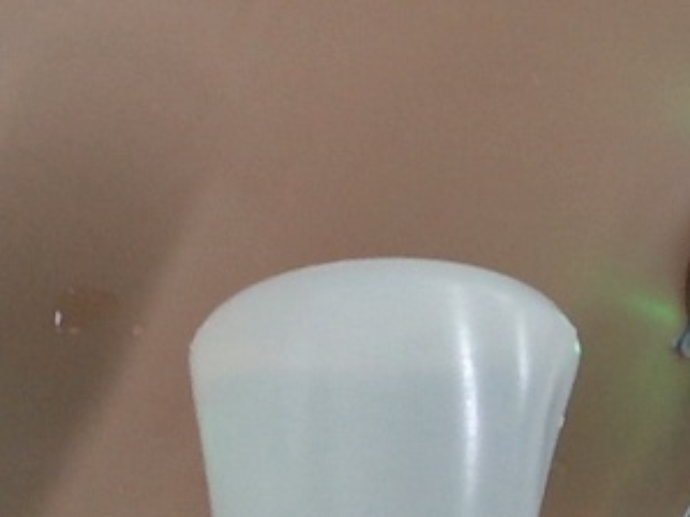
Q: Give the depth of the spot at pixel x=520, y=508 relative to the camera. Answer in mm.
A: roughly 132 mm
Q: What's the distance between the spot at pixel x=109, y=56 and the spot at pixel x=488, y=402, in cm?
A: roughly 22.3 cm
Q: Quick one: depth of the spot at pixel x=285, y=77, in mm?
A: roughly 349 mm
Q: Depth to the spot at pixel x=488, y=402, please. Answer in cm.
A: roughly 13.0 cm
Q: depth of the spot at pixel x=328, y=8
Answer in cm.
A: roughly 34.5 cm
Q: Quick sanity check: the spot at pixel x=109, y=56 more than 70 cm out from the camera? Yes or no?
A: no
